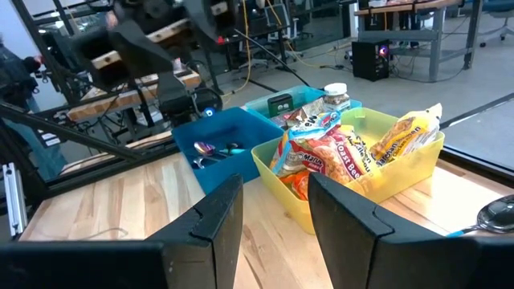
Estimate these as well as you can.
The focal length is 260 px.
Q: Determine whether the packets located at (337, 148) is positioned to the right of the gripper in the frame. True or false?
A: True.
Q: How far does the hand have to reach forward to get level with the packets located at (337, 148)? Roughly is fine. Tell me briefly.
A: About 22 centimeters along the axis.
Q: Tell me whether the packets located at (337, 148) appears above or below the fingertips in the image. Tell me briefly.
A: In the image, the packets located at (337, 148) is above the fingertips.
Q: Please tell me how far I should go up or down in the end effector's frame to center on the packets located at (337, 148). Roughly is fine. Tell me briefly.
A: The gripper should go 7 centimeters down.
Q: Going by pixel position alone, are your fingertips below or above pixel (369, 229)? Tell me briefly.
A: The fingertips appear above pixel (369, 229) in the photo.
